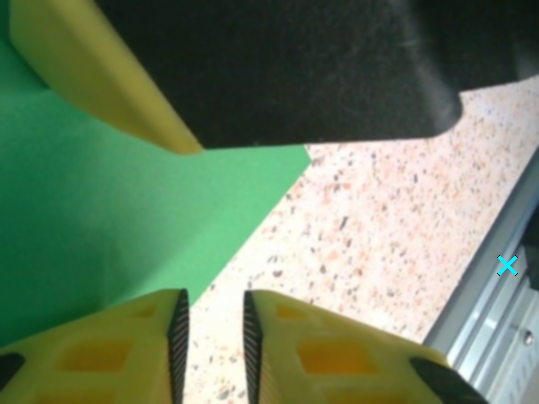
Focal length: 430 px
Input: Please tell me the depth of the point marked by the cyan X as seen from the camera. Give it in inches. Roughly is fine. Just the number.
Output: 10
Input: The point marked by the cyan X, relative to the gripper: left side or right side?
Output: right
